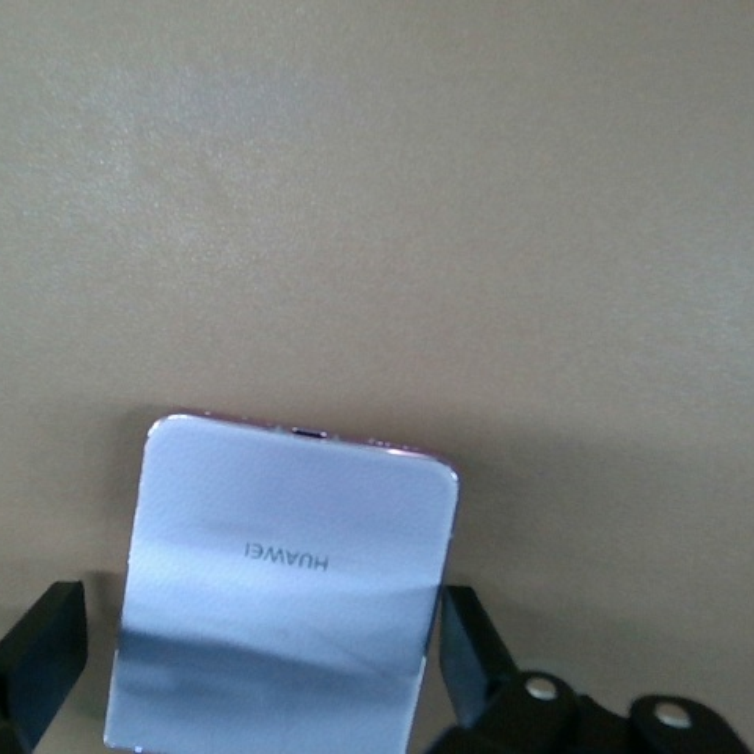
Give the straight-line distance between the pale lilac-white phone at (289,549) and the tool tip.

About 3.3 centimetres

